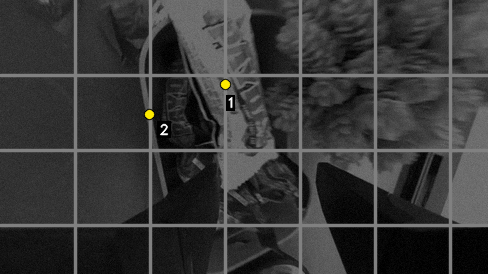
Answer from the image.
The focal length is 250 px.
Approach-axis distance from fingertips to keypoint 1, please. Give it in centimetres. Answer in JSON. {"value_cm": 2.5}
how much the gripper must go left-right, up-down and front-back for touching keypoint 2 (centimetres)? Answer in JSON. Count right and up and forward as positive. {"right_cm": -5.5, "up_cm": 2.4, "forward_cm": 1.6}
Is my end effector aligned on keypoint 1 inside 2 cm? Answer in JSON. {"value": false}
